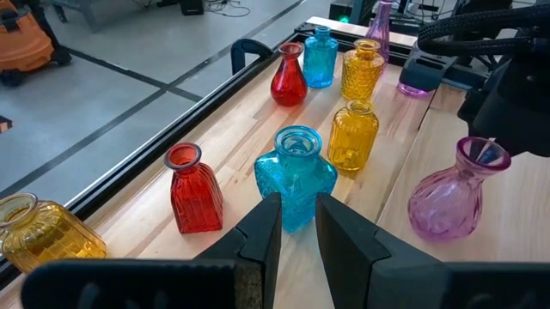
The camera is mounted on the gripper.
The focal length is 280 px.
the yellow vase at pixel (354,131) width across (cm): 6
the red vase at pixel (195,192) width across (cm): 5
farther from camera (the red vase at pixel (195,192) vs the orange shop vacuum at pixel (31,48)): orange shop vacuum
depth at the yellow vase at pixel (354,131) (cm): 36
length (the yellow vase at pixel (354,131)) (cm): 10
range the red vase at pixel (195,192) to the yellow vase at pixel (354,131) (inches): 8
